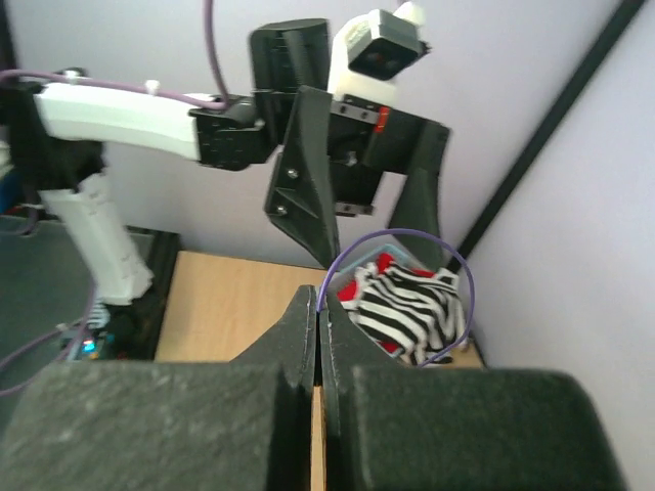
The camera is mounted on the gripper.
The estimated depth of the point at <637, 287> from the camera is 655 mm.
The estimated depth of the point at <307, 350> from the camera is 87 mm.
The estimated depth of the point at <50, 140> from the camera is 447 mm.
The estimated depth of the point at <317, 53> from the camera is 354 mm.
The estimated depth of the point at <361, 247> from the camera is 1065 mm.
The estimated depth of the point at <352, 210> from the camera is 357 mm.
